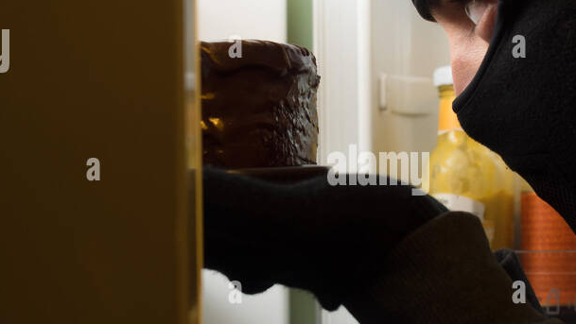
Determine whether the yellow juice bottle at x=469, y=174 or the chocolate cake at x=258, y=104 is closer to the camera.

chocolate cake

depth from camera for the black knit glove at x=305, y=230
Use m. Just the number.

0.479

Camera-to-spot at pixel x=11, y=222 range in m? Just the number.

0.431

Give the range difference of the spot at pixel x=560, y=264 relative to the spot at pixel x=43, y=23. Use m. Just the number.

0.399

